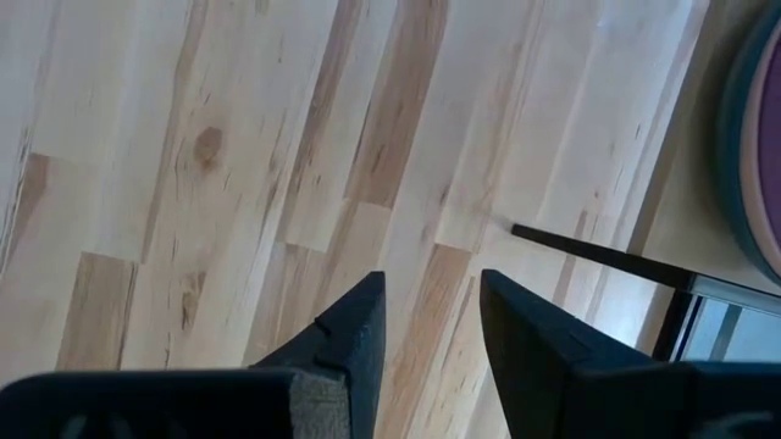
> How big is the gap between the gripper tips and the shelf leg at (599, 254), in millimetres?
Approximately 183 mm
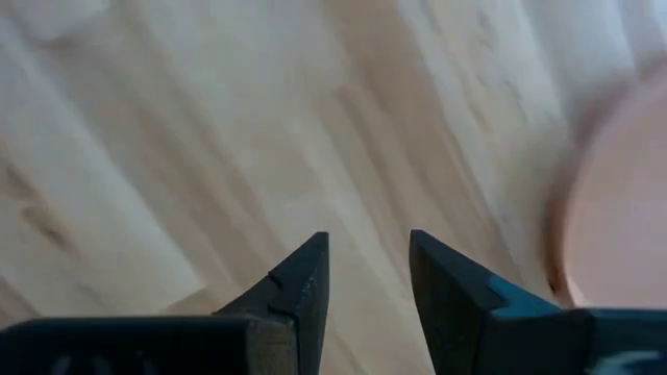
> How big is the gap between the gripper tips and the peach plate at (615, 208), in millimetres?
Approximately 179 mm
